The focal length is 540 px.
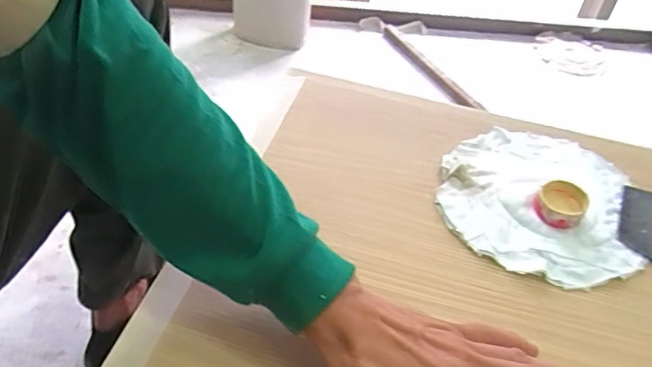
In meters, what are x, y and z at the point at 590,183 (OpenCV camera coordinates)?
(0.243, 0.001, 0.499)

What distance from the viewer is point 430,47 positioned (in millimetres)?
1511

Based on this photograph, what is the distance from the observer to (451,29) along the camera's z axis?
1511 millimetres

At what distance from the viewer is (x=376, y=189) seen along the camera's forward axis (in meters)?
0.483

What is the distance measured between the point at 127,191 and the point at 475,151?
1.075 feet

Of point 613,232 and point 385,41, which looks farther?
point 385,41

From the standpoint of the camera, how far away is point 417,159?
1.684 feet

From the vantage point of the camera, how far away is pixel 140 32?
1.028ft

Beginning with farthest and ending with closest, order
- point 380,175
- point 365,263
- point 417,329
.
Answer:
point 380,175, point 365,263, point 417,329

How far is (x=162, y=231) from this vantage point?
12.71 inches

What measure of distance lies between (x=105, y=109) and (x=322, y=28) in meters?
1.219

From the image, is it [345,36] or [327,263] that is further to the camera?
[345,36]

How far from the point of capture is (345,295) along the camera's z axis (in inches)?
12.92

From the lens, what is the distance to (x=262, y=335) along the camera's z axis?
1.215ft

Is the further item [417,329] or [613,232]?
[613,232]

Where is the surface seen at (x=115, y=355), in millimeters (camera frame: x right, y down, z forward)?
(-139, 114, 351)

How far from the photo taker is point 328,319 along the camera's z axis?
319 millimetres

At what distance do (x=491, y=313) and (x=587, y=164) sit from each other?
21.4cm

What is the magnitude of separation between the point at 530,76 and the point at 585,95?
0.152m

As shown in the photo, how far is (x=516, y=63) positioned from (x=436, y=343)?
1319 millimetres

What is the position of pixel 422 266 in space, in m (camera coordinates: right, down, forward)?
(0.076, 0.066, 0.423)

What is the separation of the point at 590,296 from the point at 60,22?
0.404 m

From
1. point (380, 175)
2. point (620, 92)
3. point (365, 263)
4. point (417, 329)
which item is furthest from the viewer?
point (620, 92)
